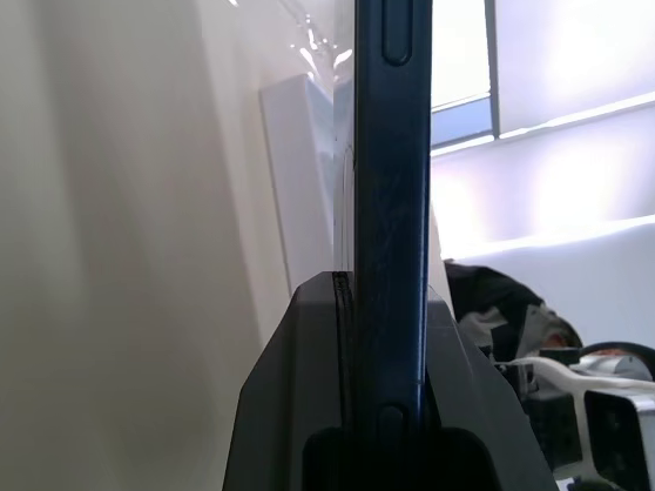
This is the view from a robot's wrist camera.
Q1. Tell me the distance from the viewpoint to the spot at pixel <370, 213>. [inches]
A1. 2.3 in

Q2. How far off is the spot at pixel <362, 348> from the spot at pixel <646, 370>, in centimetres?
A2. 30.9 cm

